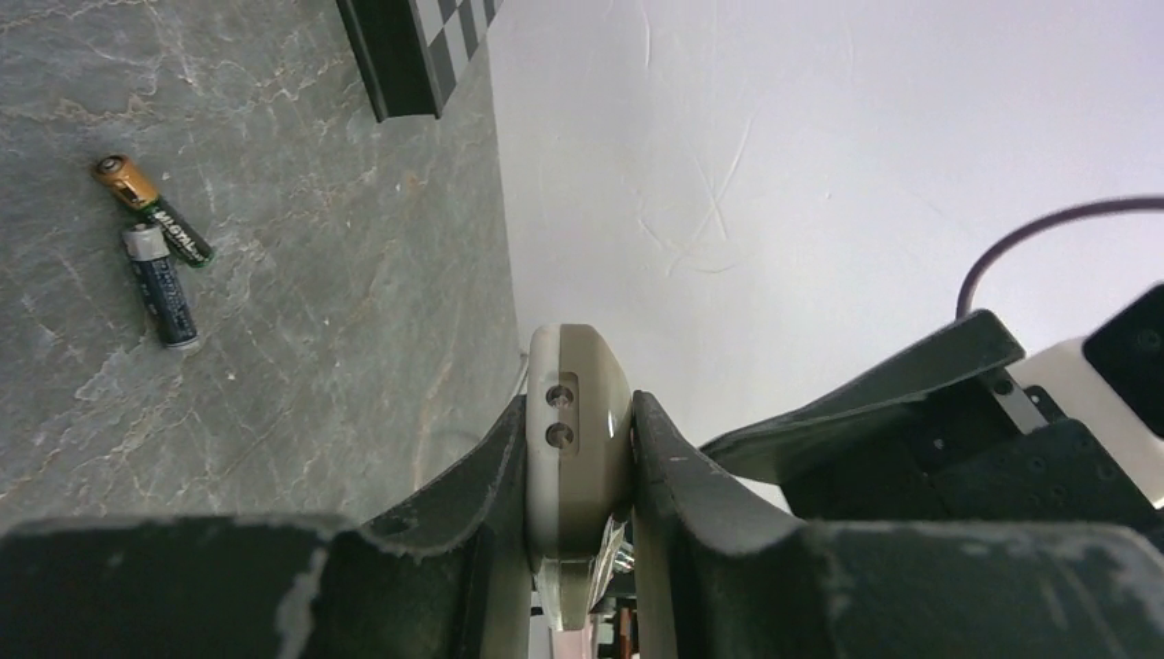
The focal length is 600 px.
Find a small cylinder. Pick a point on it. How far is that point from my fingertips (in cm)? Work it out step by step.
Where the fingertips would meet: pixel (583, 405), depth ≈ 14.9 cm
Small cylinder: pixel (151, 261), depth ≈ 18.2 cm
Forward = object depth - fingertip depth = 18.2 - 14.9 = 3.3 cm
Right of the fingertips ≈ -13.5 cm
Down from the fingertips ≈ -4.0 cm
Total distance = sqrt(forward^2 + right^2 + down^2) = sqrt(3.3^2 + (-13.5)^2 + (-4.0)^2) = 14.5 cm
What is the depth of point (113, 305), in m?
0.177
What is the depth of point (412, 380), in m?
0.400
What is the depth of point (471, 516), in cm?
7.7
